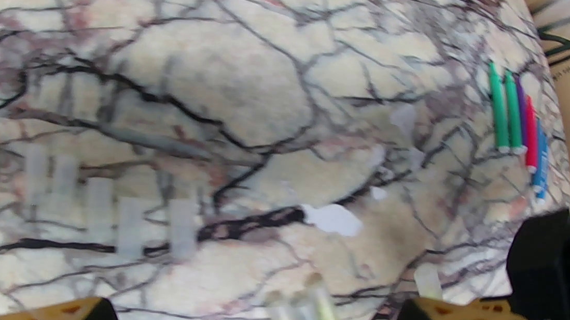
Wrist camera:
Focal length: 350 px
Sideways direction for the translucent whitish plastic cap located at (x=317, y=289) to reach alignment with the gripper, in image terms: left.
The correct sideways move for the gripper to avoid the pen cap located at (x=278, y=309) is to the left.
